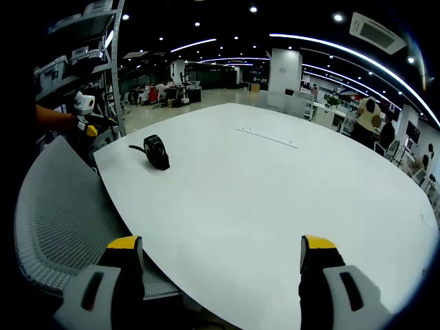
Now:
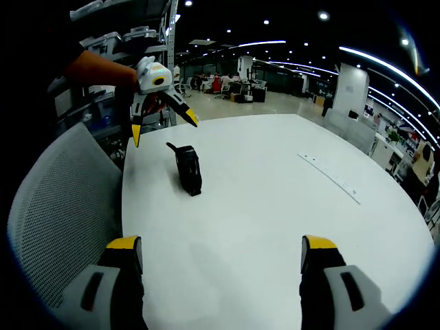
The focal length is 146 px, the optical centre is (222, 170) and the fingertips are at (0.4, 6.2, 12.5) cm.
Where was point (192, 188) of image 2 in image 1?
[162, 165]
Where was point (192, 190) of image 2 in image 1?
[162, 167]
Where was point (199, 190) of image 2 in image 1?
[168, 165]
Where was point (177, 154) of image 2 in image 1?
[145, 142]
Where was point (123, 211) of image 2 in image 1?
[112, 197]
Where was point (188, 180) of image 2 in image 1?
[158, 158]
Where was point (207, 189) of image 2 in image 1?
[173, 164]
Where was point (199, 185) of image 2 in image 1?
[167, 161]
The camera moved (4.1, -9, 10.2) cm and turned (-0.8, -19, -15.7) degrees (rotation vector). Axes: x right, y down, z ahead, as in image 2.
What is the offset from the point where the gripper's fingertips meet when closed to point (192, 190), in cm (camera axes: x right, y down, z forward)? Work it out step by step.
Same point in image 1: (162, 167)
Lens distortion: too large to triangulate
Depth ≈ 31.8 cm
Right of the camera ≈ -6.8 cm
Down from the camera ≈ 4.6 cm
Offset = (right, down, depth) − fingertips = (-6.8, 4.6, 31.8) − (0.4, 6.2, 12.5) = (-7.2, -1.6, 19.3) cm
If I closed now, would that point be between the fingertips? no
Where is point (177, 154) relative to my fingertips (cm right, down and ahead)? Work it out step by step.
Same point in image 1: (145, 142)
Lens distortion: too large to triangulate
Depth ≈ 31.8 cm
Right of the camera ≈ -10.2 cm
Down from the camera ≈ -3.6 cm
Offset = (right, down, depth) − fingertips = (-10.2, -3.6, 31.8) − (0.4, 6.2, 12.5) = (-10.6, -9.8, 19.3) cm
If I closed now, would that point be between the fingertips? no
